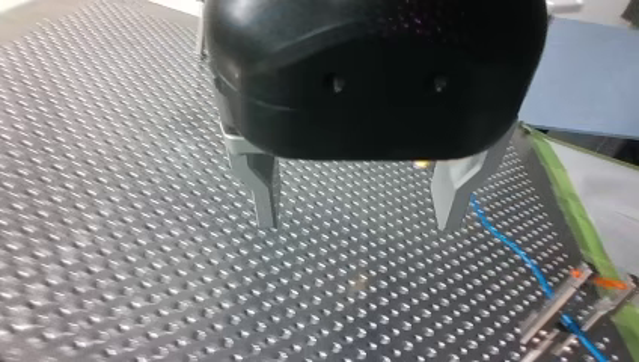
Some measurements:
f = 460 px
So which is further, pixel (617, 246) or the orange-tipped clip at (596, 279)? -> pixel (617, 246)
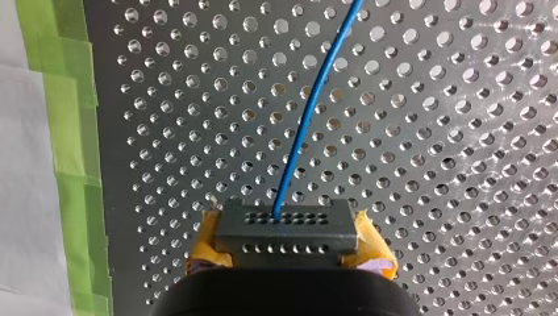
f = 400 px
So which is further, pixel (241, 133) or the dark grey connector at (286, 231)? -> pixel (241, 133)
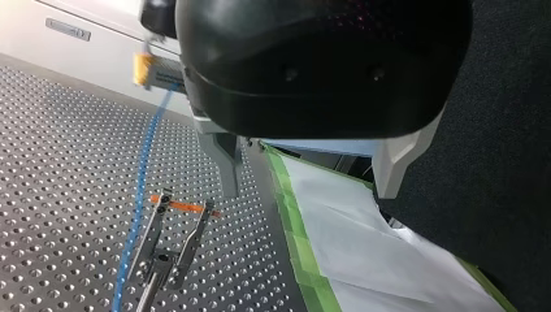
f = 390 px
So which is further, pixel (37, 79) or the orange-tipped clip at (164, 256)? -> pixel (37, 79)
